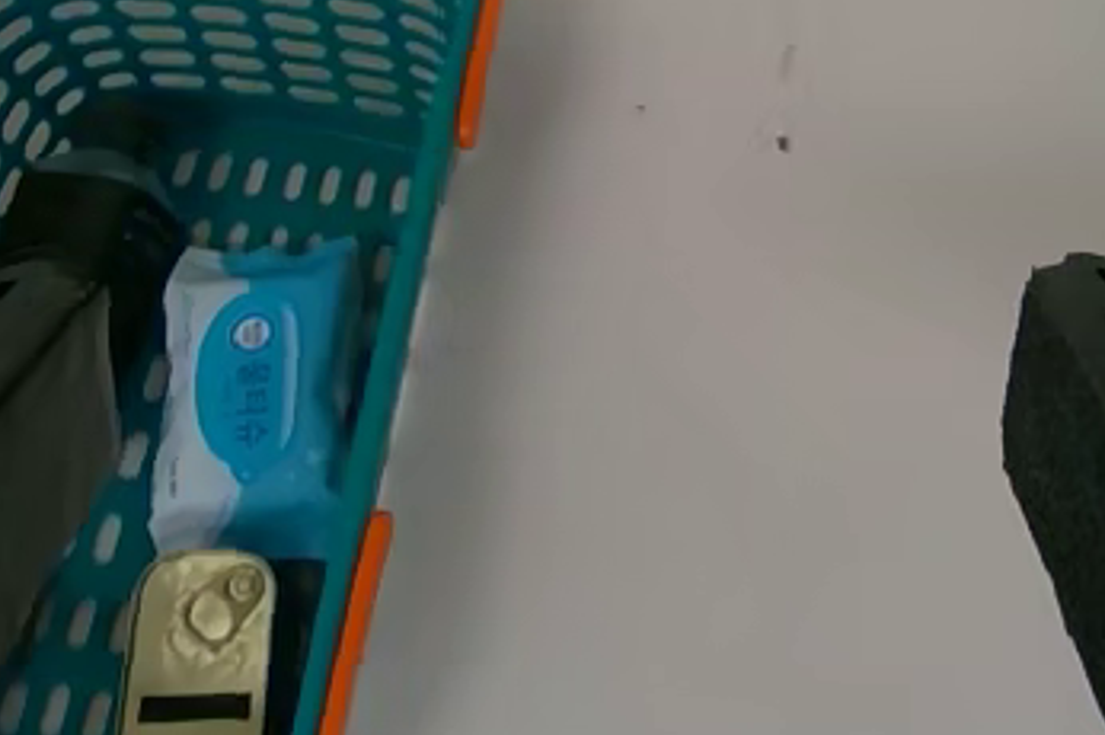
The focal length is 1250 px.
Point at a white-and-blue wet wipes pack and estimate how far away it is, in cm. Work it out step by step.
Pixel: (266, 324)
Endpoints: (246, 550), (265, 250)
Size in pixels = sqrt((265 - 246)**2 + (550 - 250)**2) = 301 px
True size ~ 13.6 cm
Depth = focal length * true size / size in pixels = 1250 * 13.6 / 301 = 56.5 cm
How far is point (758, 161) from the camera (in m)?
0.488
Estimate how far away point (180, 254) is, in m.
0.598
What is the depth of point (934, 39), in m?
0.514
